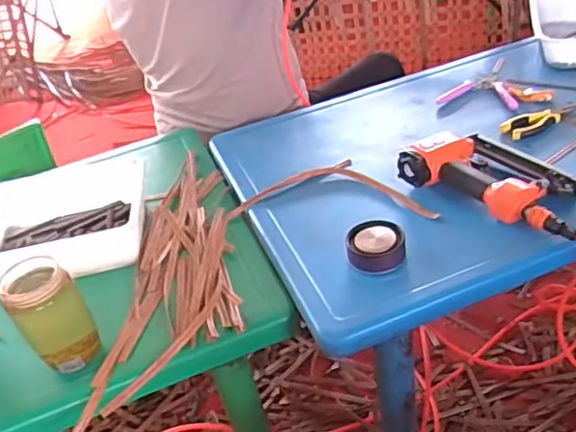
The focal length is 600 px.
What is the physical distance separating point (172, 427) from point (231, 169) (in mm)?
548

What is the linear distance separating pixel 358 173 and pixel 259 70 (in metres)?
0.458

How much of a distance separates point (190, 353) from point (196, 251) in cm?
18.4

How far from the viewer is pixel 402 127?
1073 mm

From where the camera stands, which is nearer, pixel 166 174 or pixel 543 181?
pixel 543 181

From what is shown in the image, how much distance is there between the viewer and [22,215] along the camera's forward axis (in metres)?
1.017

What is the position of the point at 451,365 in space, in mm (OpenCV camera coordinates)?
(345, 314, 1239)

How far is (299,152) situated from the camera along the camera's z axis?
3.521ft

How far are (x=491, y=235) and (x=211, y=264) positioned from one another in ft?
1.257

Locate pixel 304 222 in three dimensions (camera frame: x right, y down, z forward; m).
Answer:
(0.026, 0.010, 0.892)

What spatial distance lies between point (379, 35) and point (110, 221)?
1101 millimetres

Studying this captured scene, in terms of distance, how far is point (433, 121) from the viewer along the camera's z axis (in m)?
1.085

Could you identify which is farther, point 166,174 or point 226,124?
point 226,124

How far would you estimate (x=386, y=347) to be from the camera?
82.5 cm

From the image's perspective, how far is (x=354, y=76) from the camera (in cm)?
142.9

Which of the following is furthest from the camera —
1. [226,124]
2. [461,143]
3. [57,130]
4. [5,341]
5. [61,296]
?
[57,130]

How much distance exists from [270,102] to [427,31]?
64.4cm

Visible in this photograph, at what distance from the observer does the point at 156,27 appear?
4.107 ft

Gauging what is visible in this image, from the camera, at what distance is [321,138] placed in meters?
1.093

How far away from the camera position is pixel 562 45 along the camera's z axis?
3.884 feet

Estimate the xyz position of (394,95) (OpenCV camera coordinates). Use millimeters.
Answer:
(211, -234, 1182)

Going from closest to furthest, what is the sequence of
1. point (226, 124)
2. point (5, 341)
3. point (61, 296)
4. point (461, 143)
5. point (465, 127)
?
point (61, 296) < point (5, 341) < point (461, 143) < point (465, 127) < point (226, 124)

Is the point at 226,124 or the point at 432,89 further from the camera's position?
the point at 226,124
